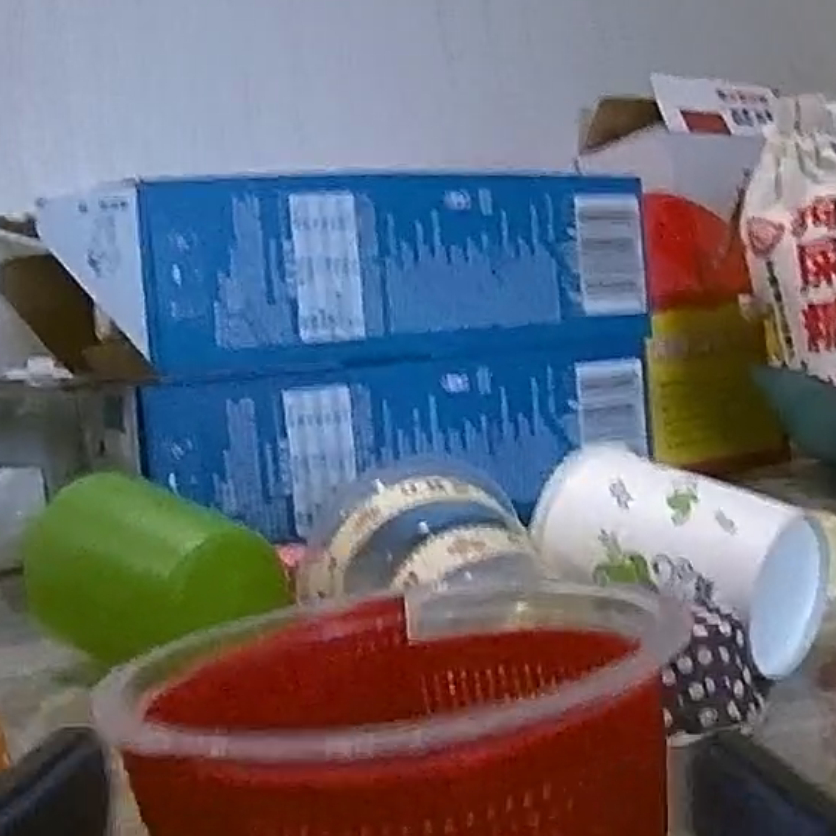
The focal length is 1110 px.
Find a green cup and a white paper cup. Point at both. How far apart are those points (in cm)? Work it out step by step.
Green cup: at (128, 567), depth: about 36.2 cm
White paper cup: at (616, 519), depth: about 33.0 cm
Offset across the image: about 15.6 cm
Depth offset = 36.2 - 33.0 = 3.2 cm
Total distance = sqrt(offset across the image^2 + depth offset^2) = sqrt(15.6^2 + 3.2^2) = 15.9 cm
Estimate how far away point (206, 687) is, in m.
0.148
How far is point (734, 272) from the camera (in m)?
0.721
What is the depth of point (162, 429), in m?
0.539
